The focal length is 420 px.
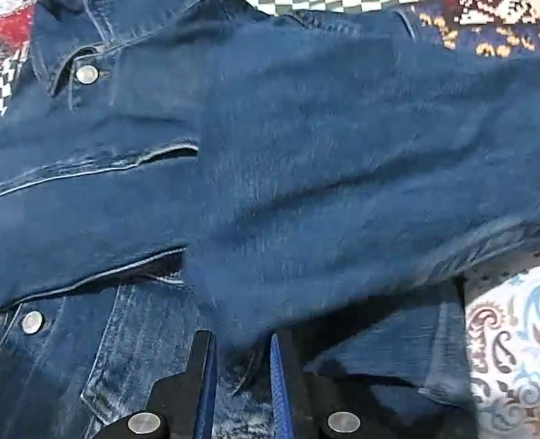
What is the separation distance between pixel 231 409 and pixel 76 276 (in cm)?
13.7

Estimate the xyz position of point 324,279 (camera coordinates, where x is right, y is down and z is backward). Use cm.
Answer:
(2.0, 2.2, -15.2)

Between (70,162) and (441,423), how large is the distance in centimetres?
28.4

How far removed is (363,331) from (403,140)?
83 mm

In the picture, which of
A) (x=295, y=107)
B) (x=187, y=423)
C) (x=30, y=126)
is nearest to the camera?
(x=187, y=423)

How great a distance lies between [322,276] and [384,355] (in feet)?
0.140

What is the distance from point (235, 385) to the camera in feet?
0.530

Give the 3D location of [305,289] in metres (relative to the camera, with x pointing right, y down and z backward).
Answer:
(0.013, 0.026, -0.153)

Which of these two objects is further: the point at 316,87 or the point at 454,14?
the point at 454,14

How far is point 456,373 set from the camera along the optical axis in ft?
0.488

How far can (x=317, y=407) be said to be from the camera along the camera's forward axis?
0.088 meters

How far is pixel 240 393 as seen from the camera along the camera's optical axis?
0.163m

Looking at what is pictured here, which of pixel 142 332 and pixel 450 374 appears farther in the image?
pixel 142 332

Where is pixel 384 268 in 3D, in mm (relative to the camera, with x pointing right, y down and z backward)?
(42, 18, -148)

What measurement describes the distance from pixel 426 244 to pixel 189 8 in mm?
251

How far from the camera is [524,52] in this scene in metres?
0.224

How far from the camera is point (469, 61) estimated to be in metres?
0.194

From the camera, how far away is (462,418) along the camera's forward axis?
5.68 inches

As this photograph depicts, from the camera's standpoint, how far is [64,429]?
0.571ft

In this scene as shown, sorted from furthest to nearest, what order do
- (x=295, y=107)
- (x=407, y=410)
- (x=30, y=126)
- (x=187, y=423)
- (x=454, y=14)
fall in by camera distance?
1. (x=30, y=126)
2. (x=454, y=14)
3. (x=295, y=107)
4. (x=407, y=410)
5. (x=187, y=423)

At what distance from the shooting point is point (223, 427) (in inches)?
6.12

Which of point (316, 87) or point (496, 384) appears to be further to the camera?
point (316, 87)

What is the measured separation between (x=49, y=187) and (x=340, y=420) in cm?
27.6
